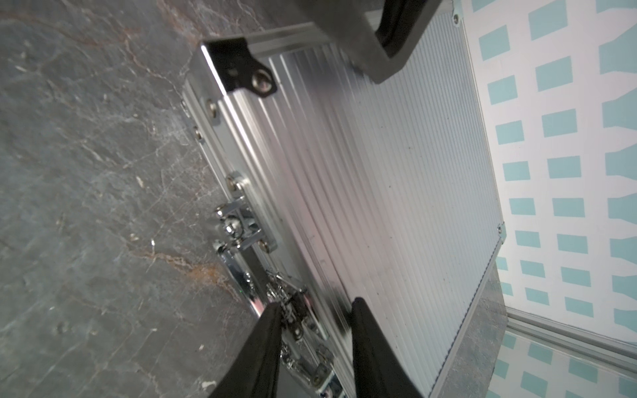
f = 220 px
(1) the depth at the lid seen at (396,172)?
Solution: It's about 4.9 inches away.
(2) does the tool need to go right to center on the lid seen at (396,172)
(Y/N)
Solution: Y.
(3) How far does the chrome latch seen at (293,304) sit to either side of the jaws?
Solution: Should be 0.4 inches to the left.
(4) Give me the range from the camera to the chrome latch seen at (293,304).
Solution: Depth: 3.8 inches.
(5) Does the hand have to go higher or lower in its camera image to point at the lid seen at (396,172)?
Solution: Go up.
